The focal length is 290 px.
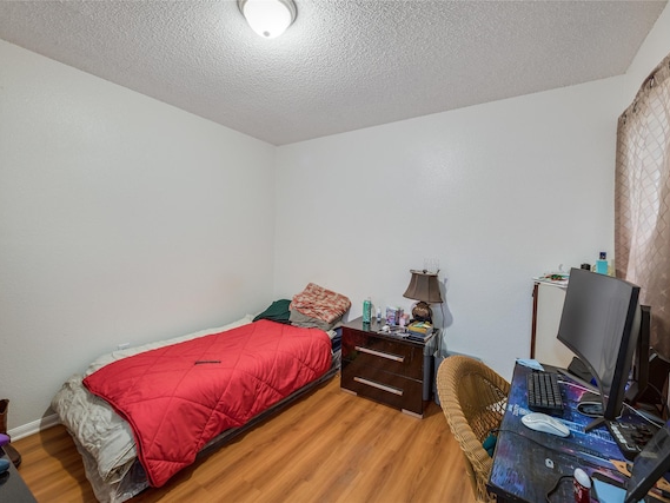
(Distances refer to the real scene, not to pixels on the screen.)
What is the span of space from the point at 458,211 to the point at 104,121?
2.99 metres

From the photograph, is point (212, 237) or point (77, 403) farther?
point (212, 237)

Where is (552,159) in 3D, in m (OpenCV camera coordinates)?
(1.65, -0.70, 2.30)

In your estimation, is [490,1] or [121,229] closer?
[490,1]

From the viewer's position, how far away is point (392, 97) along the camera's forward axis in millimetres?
2439

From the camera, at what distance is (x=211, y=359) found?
2.14 m

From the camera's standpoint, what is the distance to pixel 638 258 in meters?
1.50

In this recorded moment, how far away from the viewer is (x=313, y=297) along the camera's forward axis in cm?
328

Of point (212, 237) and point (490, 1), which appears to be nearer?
point (490, 1)

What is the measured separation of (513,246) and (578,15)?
147 cm

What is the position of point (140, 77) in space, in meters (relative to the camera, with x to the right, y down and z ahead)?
(-1.47, -1.32, 2.19)

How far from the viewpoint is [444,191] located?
8.86 feet

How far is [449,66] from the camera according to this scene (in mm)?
2009

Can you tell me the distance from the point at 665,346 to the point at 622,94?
179cm

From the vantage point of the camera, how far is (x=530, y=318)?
7.81 feet

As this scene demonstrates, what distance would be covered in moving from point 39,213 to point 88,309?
754 millimetres

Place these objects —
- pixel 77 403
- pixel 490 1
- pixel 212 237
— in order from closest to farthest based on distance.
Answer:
pixel 490 1, pixel 77 403, pixel 212 237

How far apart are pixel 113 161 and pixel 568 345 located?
10.6 feet

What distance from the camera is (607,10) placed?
1530mm

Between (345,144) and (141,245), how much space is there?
2.24 m

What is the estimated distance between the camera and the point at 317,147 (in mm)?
3450

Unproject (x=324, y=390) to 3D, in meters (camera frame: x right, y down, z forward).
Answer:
(-0.10, 1.30, 2.76)

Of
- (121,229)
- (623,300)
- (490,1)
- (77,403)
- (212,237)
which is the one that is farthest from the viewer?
(212,237)
